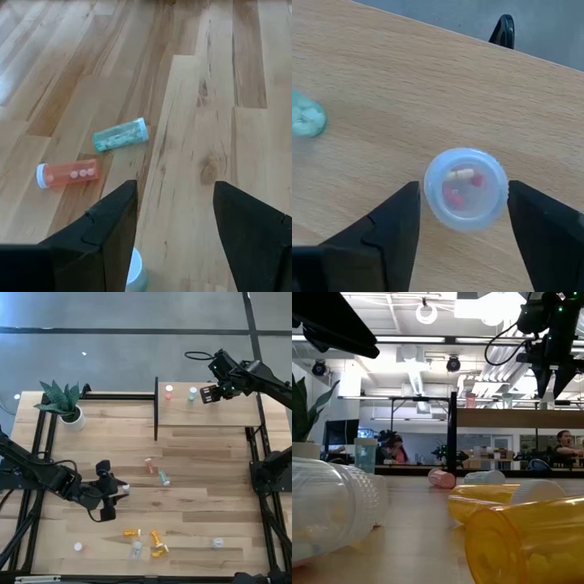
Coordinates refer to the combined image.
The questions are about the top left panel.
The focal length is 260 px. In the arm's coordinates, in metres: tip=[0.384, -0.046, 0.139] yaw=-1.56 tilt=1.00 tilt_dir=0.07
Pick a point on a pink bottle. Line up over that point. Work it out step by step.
Pink bottle: pixel (68, 174)
Going straight down, the gripper lands at: (183, 273)
Offset right in the picture ≈ -0.118 m
Offset up in the picture ≈ 0.097 m
Picture right, in the arm's axes = (cos(yaw), sin(yaw)) = (cos(-1.56), sin(-1.56)) = (0.011, -1.000)
Picture up, in the arm's axes = (-sin(yaw), cos(yaw)) = (1.000, 0.011)
Move = offset right · picture right + offset up · picture up = -0.118 · (0.011, -1.000) + 0.097 · (1.000, 0.011) = (0.096, 0.119) m
Goal = tip + move = (0.384, -0.046) + (0.096, 0.119) = (0.480, 0.073) m
Distance to move = √(0.096² + 0.119²) = 0.153 m
Lined up to begin with (within 0.02 m)? 0.153 ≥ 0.02, so no
